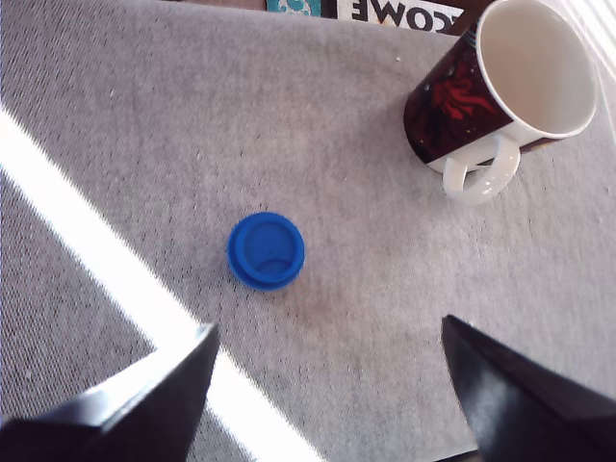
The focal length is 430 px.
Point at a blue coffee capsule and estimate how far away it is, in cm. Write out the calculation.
Location: (266, 251)
Edge pixels: (265, 212), (265, 291)
Apparent size = 291 - 212 = 79 px
True size ≈ 3.7 cm
Distance = focal length · true size / apparent size = 430 · 3.7 / 79 = 20.1 cm
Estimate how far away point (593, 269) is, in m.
0.332
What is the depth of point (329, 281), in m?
0.255
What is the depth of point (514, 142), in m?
0.236
